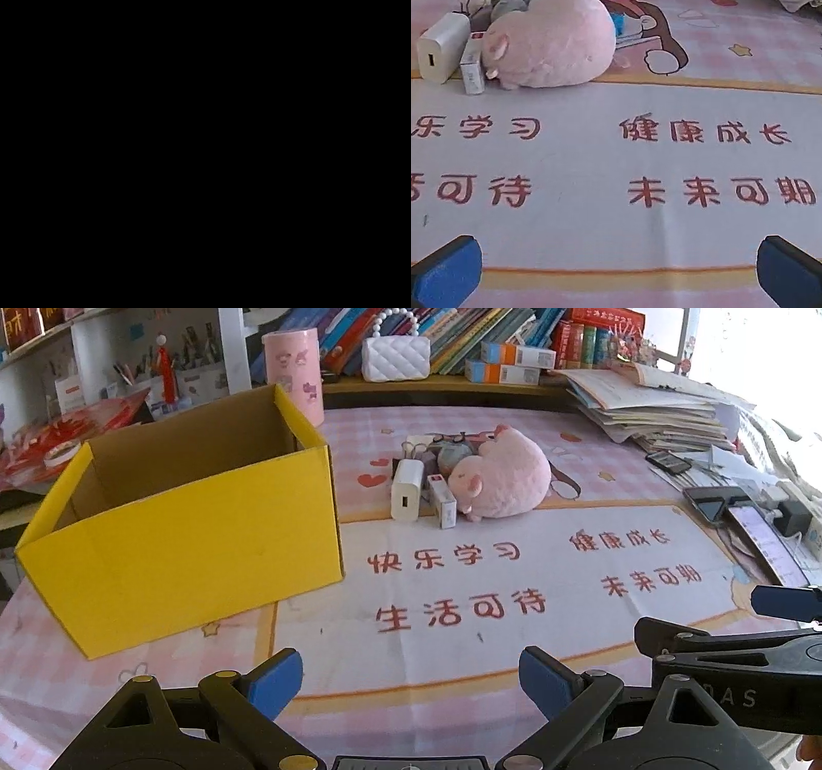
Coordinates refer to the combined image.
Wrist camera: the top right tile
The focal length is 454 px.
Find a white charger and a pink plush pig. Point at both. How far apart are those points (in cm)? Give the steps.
White charger: pixel (443, 45), depth ≈ 34.6 cm
Pink plush pig: pixel (552, 42), depth ≈ 33.3 cm
Difference across the image ≈ 9.3 cm
Depth difference = 34.6 - 33.3 = 1.3 cm
Straight-line distance = √(difference across the image² + depth difference²) = √(9.3² + 1.3²) = 9.4 cm
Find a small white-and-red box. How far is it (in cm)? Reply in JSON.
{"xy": [473, 70], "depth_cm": 34.2}
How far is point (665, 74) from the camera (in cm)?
40.7
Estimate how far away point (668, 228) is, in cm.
27.1
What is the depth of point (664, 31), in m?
0.475
